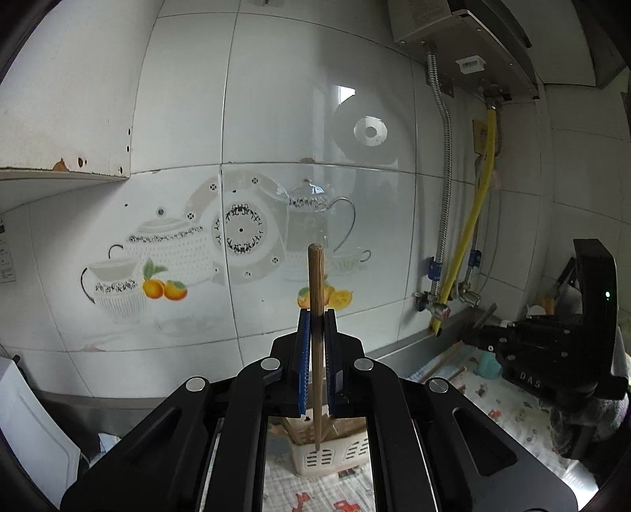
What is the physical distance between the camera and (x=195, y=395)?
0.186ft

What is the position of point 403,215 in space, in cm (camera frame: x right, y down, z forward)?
(15.4, -7.1, 41.6)

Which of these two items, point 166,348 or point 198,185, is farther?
point 166,348

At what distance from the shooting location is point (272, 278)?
342 mm

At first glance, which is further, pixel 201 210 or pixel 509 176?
pixel 509 176

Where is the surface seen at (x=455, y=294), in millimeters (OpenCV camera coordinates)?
(339, 98, 529)

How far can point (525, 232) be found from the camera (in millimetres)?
457

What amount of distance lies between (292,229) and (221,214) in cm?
10.1

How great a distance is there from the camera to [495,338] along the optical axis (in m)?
0.163

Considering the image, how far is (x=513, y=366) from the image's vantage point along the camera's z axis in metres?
0.123

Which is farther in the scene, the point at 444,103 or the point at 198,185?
the point at 444,103

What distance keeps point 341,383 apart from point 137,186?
30.8 cm

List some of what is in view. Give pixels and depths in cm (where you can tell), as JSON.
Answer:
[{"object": "cream holder", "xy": [327, 457], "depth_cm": 26.6}, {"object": "wooden chopstick", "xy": [316, 299]}, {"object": "printed cloth", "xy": [316, 496]}]

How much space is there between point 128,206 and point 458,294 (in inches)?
26.45

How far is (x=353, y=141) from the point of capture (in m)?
0.339

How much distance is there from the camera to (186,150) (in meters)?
0.248

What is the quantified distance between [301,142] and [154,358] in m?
0.392

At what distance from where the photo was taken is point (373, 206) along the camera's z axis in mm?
384
